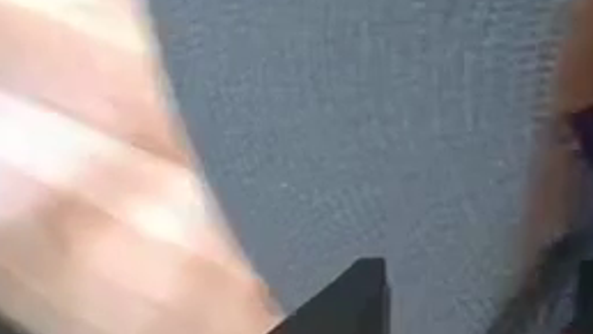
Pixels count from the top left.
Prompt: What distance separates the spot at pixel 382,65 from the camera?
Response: 195 mm

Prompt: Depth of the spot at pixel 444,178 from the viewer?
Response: 202 mm

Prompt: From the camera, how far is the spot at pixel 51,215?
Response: 376 mm

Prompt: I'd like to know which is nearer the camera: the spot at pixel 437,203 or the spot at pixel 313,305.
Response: the spot at pixel 313,305

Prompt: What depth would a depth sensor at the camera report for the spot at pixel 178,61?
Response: 250 mm

